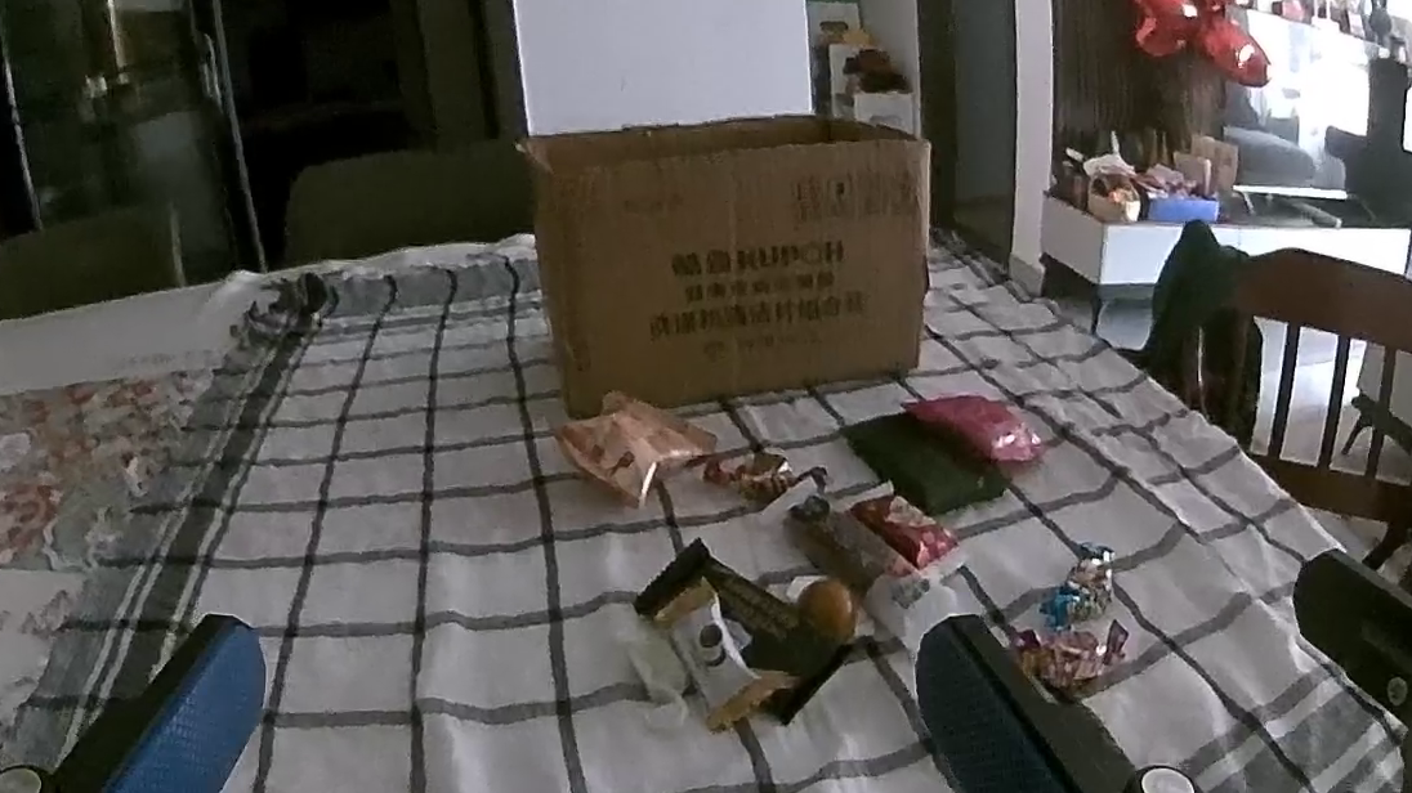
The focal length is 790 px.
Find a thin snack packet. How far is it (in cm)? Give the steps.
Pixel: (631, 442)
Endpoints: (604, 399), (661, 474)
Apparent span = √((661 − 604)² + (474 − 399)²) = 94 px
Real span ≈ 4.9 cm
Distance = focal length × real span ÷ apparent span = 790 × 4.9 ÷ 94 = 41.2 cm
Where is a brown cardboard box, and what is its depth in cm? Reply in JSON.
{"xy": [738, 256], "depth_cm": 43.1}
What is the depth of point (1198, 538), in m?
0.282
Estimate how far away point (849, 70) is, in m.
3.603
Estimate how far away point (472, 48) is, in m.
1.567
